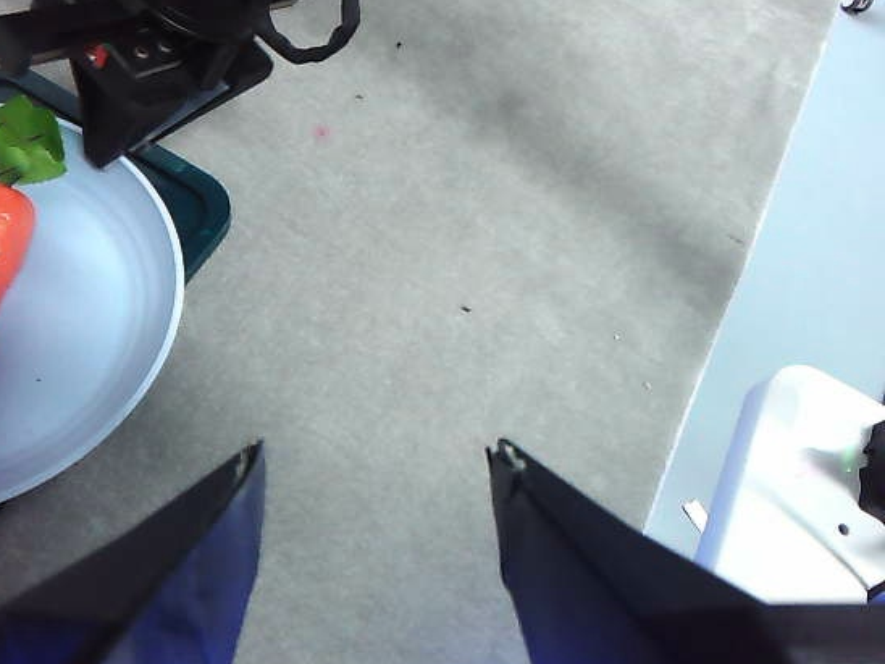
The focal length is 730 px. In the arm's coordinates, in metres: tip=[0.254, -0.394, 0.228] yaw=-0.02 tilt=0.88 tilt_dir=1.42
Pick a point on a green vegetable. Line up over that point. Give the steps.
Green vegetable: pixel (7, 142)
Going straight down, the gripper lands at: (306, 636)
Offset right in the image: about -0.145 m
Offset up in the image: about 0.196 m
Image right, in the arm's axes = (cos(yaw), sin(yaw)) = (cos(-0.02), sin(-0.02)) = (1.000, -0.020)
Image up, in the arm's axes = (-sin(yaw), cos(yaw)) = (0.020, 1.000)
Move = offset right * image right + offset up * image up = -0.145 * (1.000, -0.020) + 0.196 * (0.020, 1.000) = (-0.141, 0.199) m
Goal = tip + move = (0.254, -0.394) + (-0.141, 0.199) = (0.113, -0.195) m
Distance to move = sqrt((-0.141)^2 + 0.199^2) = 0.244 m
Already lined up (within 0.02 m)? 0.244 >= 0.02, so no
